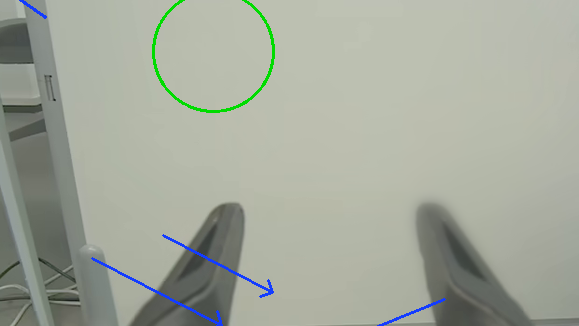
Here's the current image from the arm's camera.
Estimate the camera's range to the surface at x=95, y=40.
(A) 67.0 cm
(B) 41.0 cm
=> (A)
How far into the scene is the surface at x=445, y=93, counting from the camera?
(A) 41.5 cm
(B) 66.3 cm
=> (B)
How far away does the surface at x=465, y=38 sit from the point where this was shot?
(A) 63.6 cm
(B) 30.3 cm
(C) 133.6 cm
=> (A)
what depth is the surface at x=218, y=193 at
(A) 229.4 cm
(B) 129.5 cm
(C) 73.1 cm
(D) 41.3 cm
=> (C)
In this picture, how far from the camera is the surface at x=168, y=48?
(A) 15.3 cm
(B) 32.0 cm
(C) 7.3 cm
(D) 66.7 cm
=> (D)
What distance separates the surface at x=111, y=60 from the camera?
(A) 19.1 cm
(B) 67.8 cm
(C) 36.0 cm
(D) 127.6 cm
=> (B)
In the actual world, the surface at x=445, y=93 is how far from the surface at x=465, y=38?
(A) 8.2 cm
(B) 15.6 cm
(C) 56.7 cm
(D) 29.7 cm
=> (A)
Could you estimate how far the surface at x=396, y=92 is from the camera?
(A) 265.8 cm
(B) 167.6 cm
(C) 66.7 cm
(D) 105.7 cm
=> (C)
